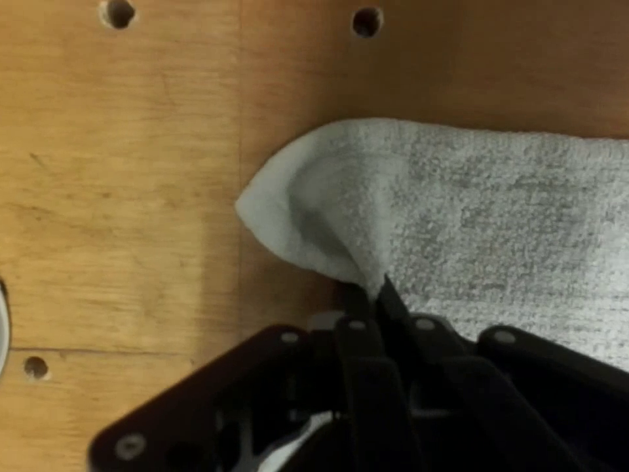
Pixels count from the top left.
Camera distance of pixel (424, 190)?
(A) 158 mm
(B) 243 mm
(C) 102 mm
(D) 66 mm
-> (A)
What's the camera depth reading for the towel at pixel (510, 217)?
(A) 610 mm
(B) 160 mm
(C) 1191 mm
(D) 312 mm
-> (B)
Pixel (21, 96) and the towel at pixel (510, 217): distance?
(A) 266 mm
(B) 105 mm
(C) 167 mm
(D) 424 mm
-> (C)
